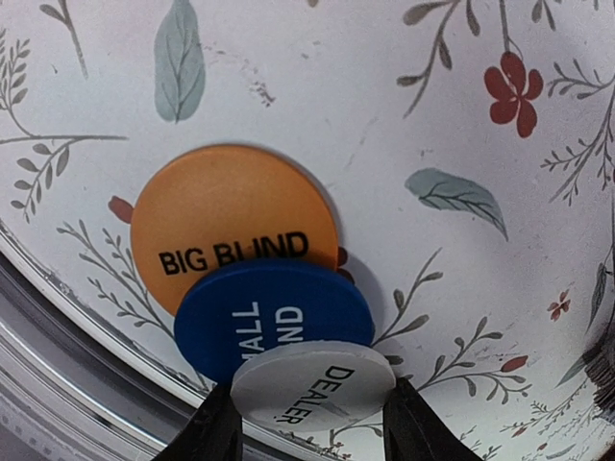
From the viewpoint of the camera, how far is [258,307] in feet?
0.23

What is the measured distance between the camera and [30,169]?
0.07 metres

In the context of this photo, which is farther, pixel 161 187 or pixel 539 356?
pixel 539 356

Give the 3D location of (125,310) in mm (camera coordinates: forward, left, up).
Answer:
(81, 52, -23)

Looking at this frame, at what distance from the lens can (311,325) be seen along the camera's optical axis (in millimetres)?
72

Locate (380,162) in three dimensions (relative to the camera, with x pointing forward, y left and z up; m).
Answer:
(0.066, -0.015, 0.014)

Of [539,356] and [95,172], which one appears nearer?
[95,172]

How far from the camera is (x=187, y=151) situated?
0.213ft

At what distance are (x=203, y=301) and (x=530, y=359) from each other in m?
0.11

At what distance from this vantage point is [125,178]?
6.7cm

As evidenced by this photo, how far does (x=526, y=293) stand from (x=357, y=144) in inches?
2.60

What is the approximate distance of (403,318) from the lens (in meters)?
0.08

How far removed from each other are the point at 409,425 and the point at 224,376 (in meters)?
0.05

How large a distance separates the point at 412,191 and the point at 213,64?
4.9 centimetres

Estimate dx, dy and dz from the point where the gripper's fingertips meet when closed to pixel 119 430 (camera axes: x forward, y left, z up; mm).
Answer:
(14, 84, -36)

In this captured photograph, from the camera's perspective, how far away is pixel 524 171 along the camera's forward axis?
0.218ft

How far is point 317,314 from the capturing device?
2.78 inches

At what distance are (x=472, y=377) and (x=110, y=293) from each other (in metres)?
0.12

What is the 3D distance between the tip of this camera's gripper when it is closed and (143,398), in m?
0.07

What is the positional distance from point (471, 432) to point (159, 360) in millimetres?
125

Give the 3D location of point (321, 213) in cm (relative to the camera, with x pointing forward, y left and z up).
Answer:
(6.7, -0.3, 0.3)

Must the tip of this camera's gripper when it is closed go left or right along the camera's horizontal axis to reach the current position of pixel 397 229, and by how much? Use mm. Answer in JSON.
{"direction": "right", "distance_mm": 18}

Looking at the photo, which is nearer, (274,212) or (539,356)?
(274,212)

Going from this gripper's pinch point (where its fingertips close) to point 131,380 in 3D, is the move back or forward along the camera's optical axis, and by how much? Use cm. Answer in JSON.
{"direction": "forward", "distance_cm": 1.9}

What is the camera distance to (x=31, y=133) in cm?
6.1
